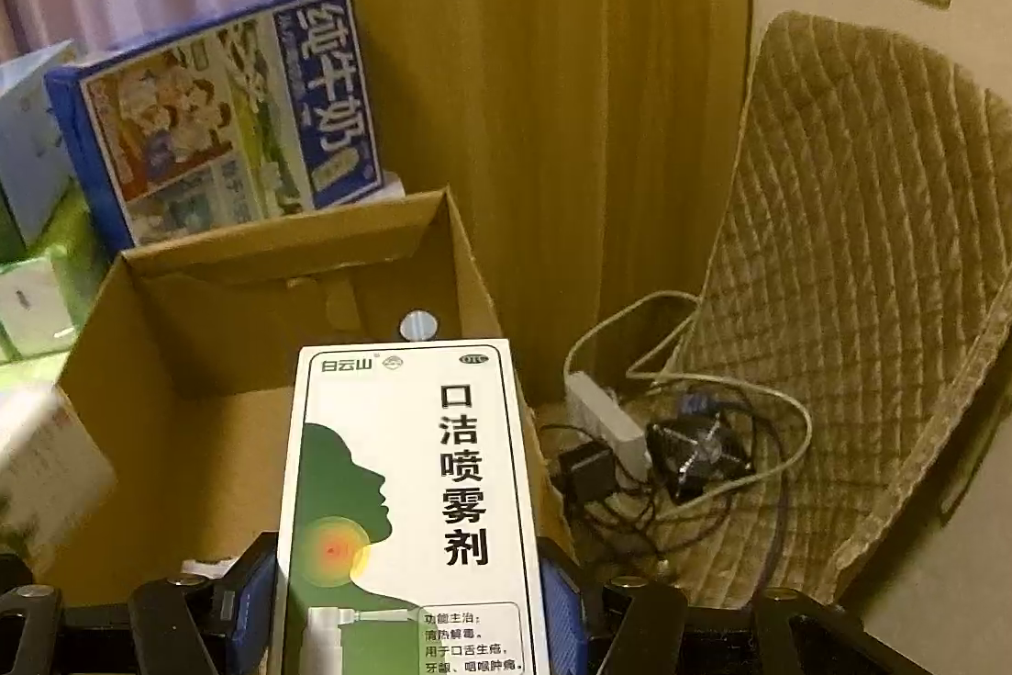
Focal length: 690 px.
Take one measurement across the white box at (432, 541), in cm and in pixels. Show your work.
Actual span ≈ 5.0 cm
Edge pixels: (280, 530), (537, 549)
Span in the image = √((537 - 280)² + (549 - 530)²) = 258 px
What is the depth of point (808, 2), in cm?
57.4
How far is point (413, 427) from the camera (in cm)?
14.8
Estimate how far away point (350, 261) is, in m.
0.421
